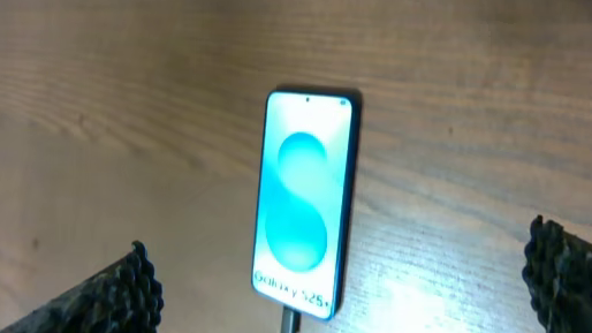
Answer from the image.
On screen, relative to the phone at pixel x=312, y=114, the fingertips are lower.
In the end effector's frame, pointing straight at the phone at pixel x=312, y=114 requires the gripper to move down.
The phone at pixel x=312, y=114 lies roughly 6.9 inches from the fingertips.
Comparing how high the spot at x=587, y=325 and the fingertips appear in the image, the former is lower.
